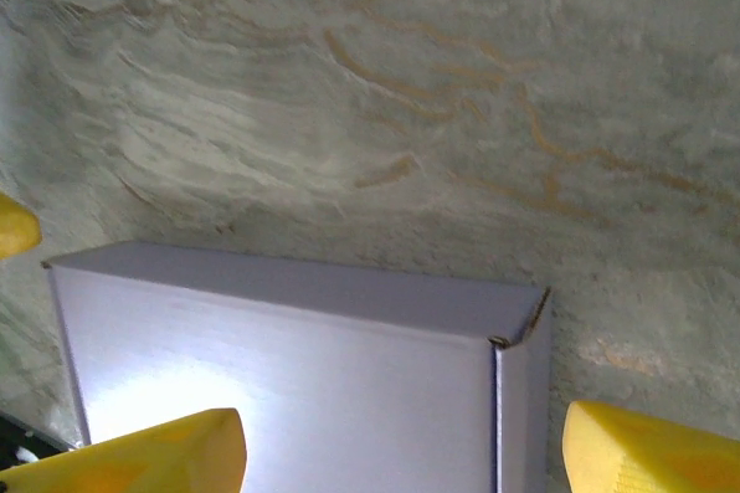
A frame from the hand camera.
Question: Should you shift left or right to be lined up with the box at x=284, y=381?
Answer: Left.

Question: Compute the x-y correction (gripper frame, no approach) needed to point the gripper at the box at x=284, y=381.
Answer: 1.4 inches to the left and 1.0 inches down.

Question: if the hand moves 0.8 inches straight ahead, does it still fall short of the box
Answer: Yes.

